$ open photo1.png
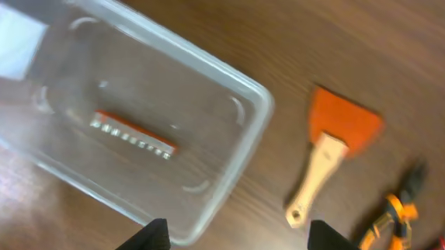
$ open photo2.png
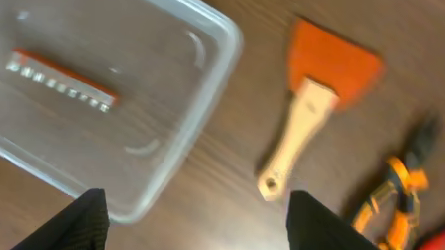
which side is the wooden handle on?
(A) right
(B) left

A

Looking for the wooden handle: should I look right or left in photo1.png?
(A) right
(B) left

A

